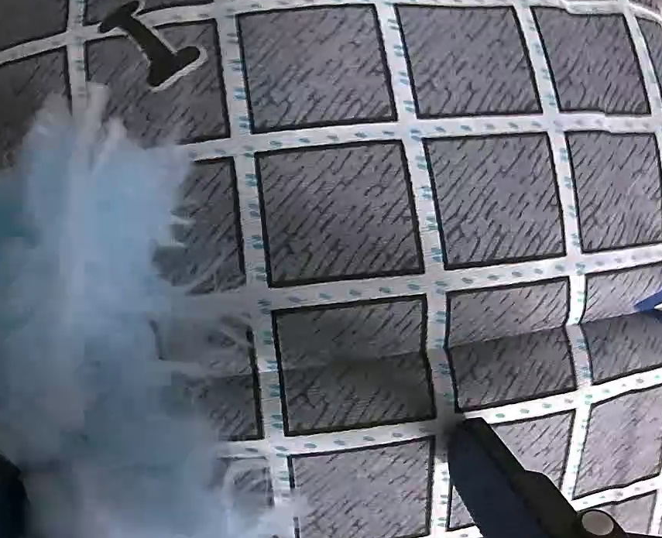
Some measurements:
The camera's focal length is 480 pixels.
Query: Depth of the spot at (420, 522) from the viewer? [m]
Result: 0.135 m
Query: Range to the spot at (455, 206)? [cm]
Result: 13.3 cm
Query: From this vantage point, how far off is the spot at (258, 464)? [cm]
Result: 12.9 cm
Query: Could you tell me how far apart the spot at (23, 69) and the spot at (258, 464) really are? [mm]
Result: 144 mm
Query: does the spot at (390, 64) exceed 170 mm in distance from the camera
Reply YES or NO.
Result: NO
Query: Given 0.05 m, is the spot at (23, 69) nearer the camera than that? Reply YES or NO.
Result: NO
